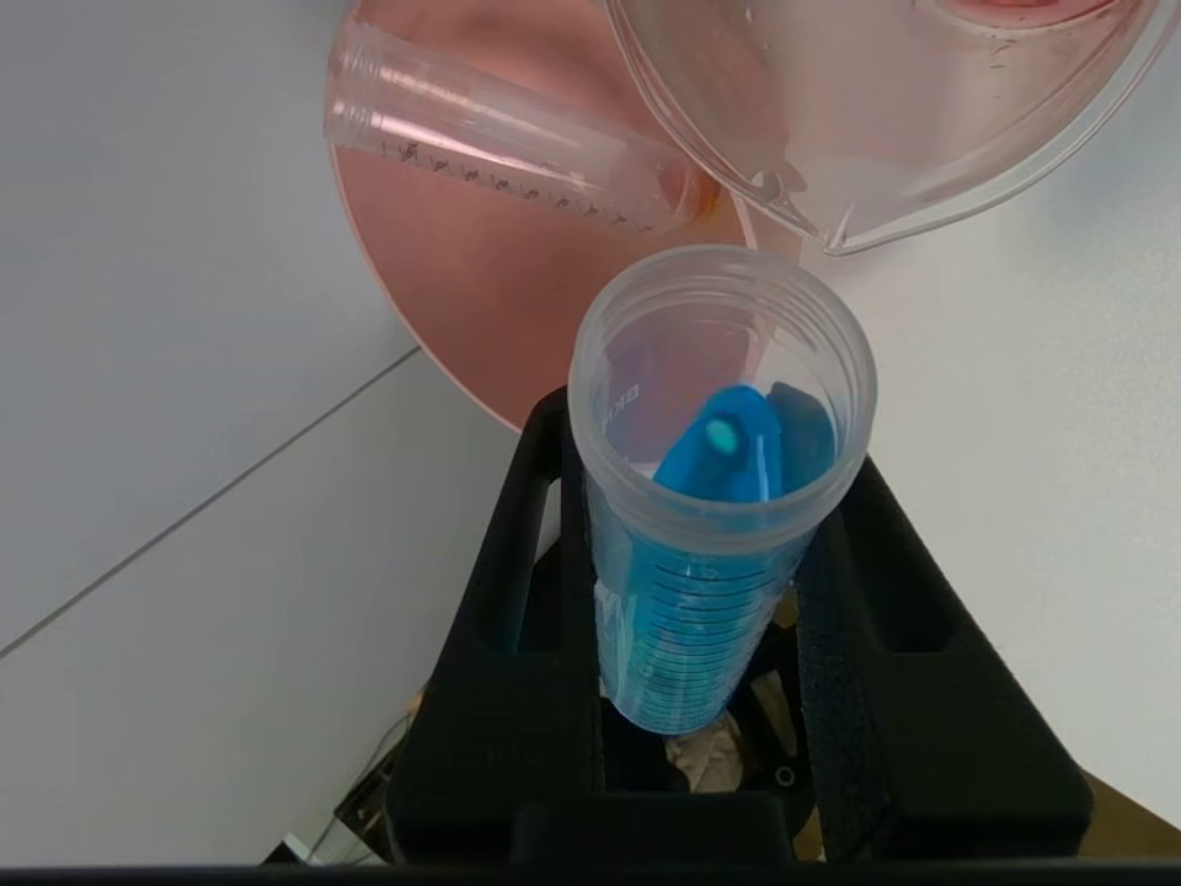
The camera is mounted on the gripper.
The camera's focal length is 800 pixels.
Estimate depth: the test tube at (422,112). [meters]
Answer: 0.207 meters
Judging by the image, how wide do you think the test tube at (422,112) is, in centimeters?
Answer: 2.9 centimeters
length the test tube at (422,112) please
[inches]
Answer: 4.4 inches
